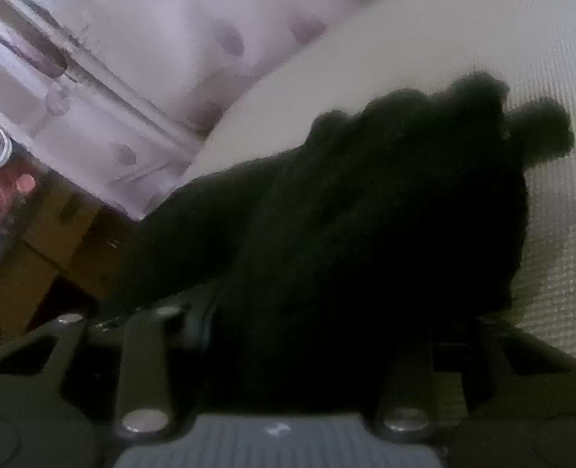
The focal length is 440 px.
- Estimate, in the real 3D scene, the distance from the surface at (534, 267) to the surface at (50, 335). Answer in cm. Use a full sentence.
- The estimated distance from the surface at (50, 335) to the surface at (534, 267) is 17.2 centimeters.
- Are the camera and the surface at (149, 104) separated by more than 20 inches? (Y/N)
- Y.
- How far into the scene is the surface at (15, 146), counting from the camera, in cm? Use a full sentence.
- Looking through the camera, the surface at (15, 146) is about 105.1 centimeters away.
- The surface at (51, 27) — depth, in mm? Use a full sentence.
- Seen from the camera, the surface at (51, 27) lies at a depth of 680 millimeters.
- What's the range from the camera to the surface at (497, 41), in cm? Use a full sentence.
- The distance between the lens and the surface at (497, 41) is 27.5 centimeters.
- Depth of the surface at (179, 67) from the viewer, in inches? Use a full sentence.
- In camera coordinates, the surface at (179, 67) has a depth of 29.2 inches.
